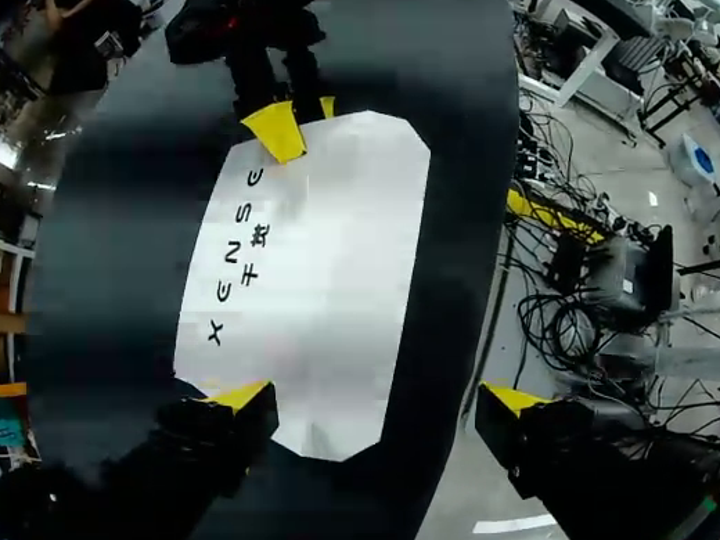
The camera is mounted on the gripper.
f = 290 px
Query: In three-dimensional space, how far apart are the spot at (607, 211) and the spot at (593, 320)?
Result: 56.1 cm
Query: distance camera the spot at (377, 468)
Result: 20.5 cm
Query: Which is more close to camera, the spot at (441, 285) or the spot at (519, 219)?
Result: the spot at (441, 285)
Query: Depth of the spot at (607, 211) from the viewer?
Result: 96.7 cm
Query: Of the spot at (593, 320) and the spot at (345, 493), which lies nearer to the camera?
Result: the spot at (345, 493)
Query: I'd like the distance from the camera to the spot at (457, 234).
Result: 23.7 cm
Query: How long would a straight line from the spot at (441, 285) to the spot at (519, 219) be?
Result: 90.0 cm
